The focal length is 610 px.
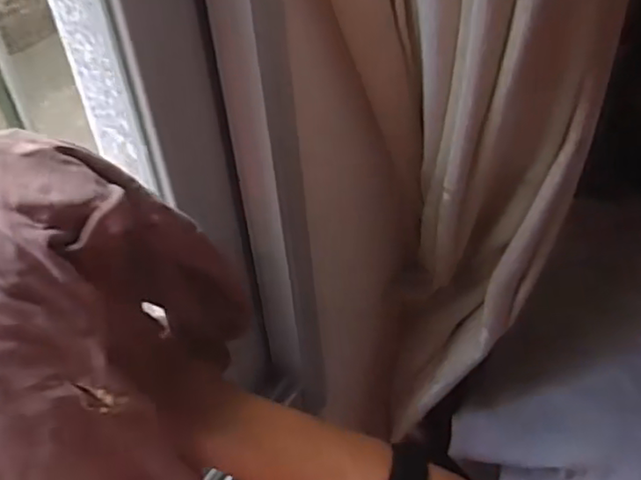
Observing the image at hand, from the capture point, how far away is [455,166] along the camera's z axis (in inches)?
16.29

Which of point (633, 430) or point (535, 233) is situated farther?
point (633, 430)

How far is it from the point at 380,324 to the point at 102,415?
1.261ft

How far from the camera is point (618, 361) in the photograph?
22.15 inches

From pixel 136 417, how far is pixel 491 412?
1.302 ft

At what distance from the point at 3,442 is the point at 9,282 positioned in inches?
2.78

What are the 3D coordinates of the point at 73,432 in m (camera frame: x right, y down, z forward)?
(-0.112, 0.087, 0.274)

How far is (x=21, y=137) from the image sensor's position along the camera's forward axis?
27.7 cm

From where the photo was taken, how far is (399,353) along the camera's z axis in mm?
628

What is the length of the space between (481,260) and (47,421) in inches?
14.30

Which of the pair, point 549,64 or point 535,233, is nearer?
point 549,64

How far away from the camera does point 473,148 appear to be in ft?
1.307

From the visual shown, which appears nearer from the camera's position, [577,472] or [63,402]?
[63,402]

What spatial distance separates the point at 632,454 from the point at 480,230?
0.790 feet

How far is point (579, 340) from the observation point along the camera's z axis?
581 millimetres

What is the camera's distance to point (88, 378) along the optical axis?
10.97 inches

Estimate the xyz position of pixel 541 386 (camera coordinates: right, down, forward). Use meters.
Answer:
(0.207, 0.137, 0.583)

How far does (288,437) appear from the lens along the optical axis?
33.0cm

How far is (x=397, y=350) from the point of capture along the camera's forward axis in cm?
62.8

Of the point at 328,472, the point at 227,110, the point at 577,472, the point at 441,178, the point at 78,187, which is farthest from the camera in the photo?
the point at 577,472

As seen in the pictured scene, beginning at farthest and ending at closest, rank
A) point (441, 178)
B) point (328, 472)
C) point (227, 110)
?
point (441, 178) → point (227, 110) → point (328, 472)

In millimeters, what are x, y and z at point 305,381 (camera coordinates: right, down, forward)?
(-13, 121, 524)

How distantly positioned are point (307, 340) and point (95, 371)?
9.33 inches
